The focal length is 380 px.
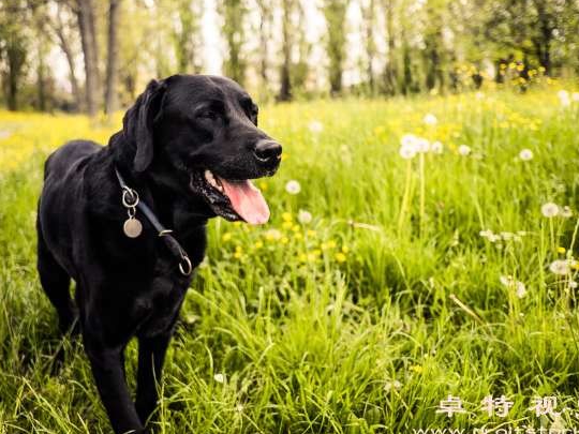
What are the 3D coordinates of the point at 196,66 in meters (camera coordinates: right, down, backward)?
(-5.96, -9.65, -24.41)

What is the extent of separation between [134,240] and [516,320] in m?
1.78

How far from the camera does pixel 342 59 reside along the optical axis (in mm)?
15978

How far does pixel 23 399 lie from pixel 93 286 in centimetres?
63

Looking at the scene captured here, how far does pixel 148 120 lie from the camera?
5.57 ft

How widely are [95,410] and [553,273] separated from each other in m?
2.38

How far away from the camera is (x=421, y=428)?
149 centimetres

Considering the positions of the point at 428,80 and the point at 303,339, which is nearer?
the point at 303,339

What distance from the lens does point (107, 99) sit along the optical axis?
9991 millimetres

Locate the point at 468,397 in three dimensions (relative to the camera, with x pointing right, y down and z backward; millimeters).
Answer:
(718, 724, -1545)

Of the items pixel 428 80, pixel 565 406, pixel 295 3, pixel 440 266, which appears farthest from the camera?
pixel 295 3

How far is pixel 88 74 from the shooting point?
39.8 ft

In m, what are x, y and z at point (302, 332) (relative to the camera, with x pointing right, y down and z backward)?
(0.06, 0.55, -1.81)

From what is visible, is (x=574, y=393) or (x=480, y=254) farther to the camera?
(x=480, y=254)

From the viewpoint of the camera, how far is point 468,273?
2.23m

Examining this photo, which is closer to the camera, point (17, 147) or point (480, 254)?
point (480, 254)

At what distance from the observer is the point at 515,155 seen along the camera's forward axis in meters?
3.12

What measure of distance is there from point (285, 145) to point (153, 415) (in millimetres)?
2956

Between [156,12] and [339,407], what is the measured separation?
52.3 ft

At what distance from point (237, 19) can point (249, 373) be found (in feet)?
79.1

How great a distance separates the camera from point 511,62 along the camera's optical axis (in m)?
4.11

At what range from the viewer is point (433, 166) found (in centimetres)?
309

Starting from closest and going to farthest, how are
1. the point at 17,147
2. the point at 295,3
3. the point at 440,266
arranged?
the point at 440,266, the point at 17,147, the point at 295,3
